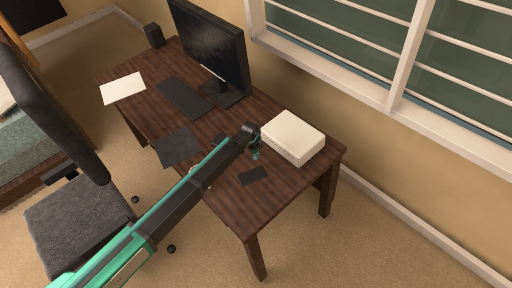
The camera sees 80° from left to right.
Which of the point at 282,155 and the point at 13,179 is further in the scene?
the point at 13,179

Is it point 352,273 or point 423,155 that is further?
point 352,273

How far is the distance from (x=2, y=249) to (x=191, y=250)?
143.1 cm

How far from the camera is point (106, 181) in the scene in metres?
1.42

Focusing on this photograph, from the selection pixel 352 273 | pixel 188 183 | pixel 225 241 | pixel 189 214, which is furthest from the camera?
pixel 189 214

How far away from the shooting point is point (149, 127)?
1.80m

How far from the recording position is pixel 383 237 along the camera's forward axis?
2007 millimetres

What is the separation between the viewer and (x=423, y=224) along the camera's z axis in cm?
194.2

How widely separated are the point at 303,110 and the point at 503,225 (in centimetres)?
135.4

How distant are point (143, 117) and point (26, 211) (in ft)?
2.80

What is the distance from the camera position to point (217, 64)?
5.433 feet

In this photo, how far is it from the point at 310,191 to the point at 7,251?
2.26 metres

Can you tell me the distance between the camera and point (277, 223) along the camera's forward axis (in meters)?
2.15

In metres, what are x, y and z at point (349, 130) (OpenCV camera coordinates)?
(0.623, -0.090, 2.040)

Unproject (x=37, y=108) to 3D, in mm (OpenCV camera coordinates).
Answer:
(-746, -121, 1046)

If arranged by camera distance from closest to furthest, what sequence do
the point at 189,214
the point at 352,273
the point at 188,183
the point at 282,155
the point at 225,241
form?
the point at 188,183 → the point at 282,155 → the point at 352,273 → the point at 225,241 → the point at 189,214

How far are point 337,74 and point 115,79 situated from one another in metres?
1.50

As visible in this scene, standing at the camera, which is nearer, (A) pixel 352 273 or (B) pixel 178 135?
(B) pixel 178 135

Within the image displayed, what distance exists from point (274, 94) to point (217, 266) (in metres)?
1.37

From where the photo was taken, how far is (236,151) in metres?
1.18

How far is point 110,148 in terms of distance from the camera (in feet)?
9.06

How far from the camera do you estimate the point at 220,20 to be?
141.9 centimetres

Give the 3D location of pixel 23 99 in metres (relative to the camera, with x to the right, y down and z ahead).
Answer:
(-0.770, -0.147, 1.014)
